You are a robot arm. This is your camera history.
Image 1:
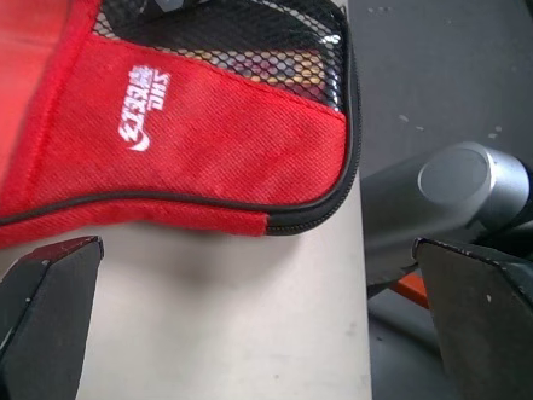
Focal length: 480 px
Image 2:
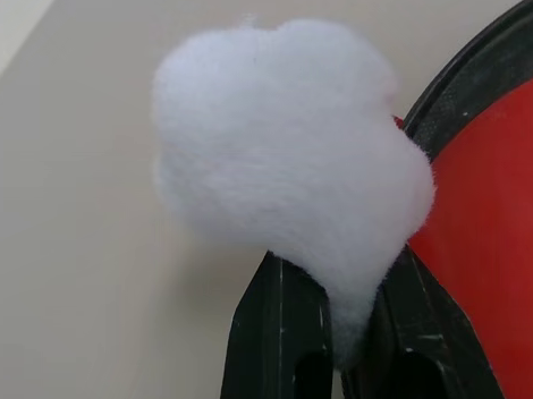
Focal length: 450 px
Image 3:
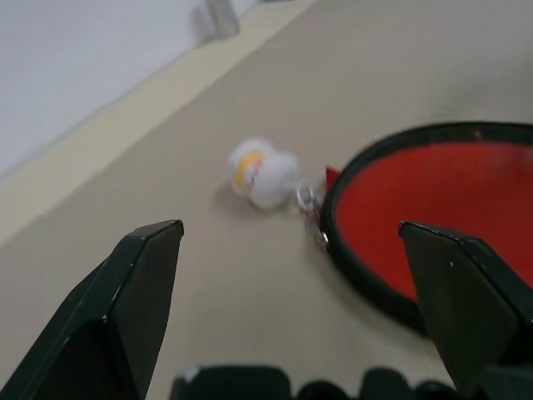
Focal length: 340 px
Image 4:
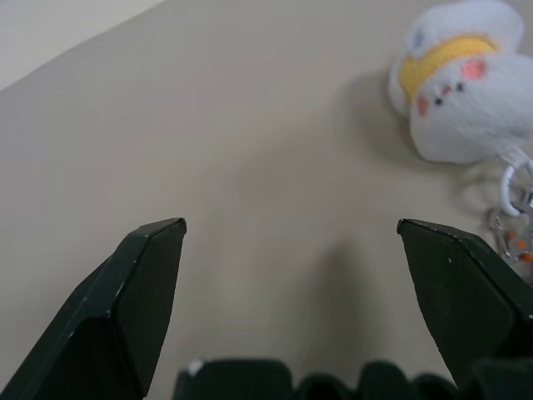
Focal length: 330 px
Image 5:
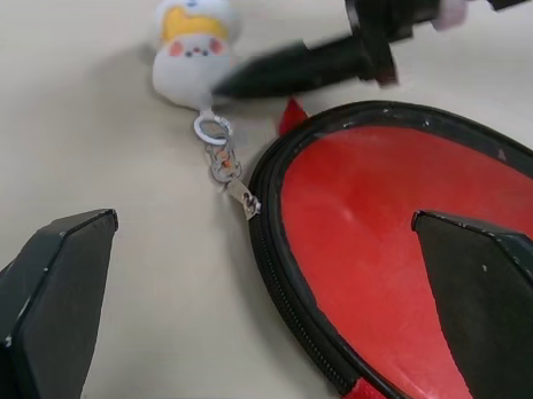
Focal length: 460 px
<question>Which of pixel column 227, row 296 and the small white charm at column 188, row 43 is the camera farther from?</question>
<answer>the small white charm at column 188, row 43</answer>
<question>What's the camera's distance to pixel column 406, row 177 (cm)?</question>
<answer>24.2 cm</answer>
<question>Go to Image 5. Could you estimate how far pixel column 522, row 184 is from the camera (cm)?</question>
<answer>25.5 cm</answer>
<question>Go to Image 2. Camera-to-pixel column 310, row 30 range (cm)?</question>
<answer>7.7 cm</answer>
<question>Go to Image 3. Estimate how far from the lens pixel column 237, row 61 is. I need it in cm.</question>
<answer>54.3 cm</answer>
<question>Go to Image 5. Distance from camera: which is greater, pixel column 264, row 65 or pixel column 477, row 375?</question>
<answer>pixel column 264, row 65</answer>
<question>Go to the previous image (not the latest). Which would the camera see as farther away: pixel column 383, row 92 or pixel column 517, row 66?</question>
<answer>pixel column 383, row 92</answer>
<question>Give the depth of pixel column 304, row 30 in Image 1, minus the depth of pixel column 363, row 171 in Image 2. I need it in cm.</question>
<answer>14.9 cm</answer>
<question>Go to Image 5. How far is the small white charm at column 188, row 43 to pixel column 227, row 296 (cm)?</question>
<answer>13.6 cm</answer>
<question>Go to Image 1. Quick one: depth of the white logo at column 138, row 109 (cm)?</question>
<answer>17.7 cm</answer>
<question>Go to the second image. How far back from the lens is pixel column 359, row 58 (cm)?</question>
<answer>7.6 cm</answer>
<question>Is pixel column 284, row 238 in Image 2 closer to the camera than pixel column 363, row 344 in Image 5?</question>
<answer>yes</answer>
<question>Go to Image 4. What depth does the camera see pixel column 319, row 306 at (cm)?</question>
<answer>11.6 cm</answer>
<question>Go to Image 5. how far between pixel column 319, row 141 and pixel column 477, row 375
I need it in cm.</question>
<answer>16.7 cm</answer>
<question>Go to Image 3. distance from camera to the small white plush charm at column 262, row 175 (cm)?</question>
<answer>25.5 cm</answer>
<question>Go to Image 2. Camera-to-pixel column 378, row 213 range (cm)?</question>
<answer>6.8 cm</answer>
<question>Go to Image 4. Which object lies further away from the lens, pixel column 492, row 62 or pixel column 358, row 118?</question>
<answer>pixel column 358, row 118</answer>
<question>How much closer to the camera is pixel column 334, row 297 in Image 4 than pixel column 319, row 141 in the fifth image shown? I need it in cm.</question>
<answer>12.1 cm</answer>
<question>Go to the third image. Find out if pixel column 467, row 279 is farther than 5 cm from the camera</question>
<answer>yes</answer>
